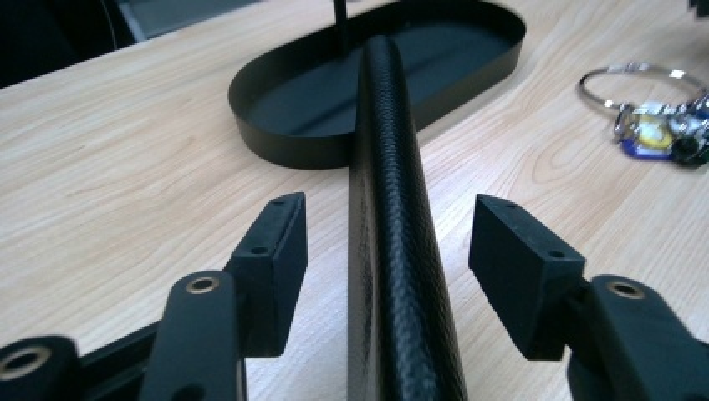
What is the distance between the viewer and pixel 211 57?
0.405 metres

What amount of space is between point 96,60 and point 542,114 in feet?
1.579

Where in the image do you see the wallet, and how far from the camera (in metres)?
(393, 251), 0.088 metres

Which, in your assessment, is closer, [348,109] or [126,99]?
[348,109]

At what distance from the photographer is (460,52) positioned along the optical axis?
370mm

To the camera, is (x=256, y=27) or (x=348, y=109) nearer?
(x=348, y=109)

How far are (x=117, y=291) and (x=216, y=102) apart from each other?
7.67 inches

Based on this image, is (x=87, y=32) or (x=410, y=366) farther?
(x=87, y=32)

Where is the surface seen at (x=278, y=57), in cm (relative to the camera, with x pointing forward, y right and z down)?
(33.8, -7.1, -13.4)

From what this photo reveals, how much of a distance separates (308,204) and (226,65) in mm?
233

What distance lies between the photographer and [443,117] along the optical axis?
0.299 metres

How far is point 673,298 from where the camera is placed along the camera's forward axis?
0.182 metres

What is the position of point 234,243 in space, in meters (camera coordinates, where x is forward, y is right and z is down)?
(0.224, -0.074, 0.026)

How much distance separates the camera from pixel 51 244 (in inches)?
9.17

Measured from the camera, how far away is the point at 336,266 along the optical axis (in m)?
0.209

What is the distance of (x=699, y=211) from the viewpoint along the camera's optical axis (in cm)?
21.7

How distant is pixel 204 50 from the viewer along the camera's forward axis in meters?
0.417

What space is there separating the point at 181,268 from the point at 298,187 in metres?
0.090
